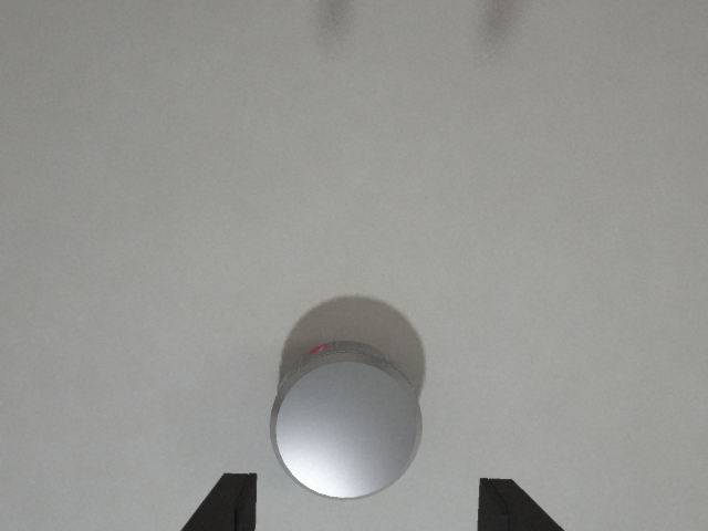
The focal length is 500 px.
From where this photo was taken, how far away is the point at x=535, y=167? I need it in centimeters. It's 30.2cm away.
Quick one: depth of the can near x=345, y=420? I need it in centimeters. That's 27.6cm.
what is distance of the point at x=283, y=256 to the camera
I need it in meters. 0.301m or so.
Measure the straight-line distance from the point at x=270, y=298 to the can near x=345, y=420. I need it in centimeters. It's about 8.4cm.
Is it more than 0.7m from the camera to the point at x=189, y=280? No
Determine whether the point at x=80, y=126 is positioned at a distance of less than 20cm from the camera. No
